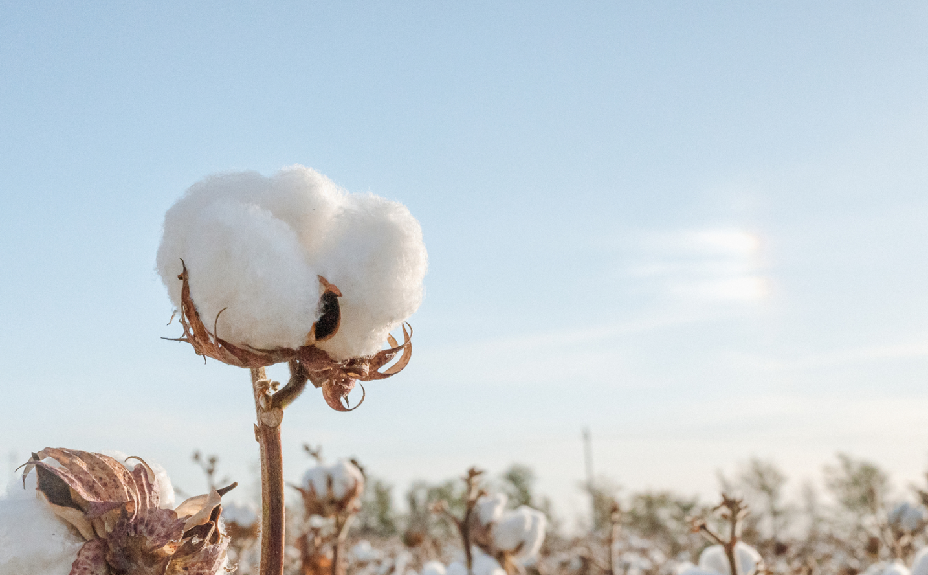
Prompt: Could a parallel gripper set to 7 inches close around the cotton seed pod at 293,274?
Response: yes

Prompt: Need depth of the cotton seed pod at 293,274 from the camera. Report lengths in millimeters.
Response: 309 millimeters

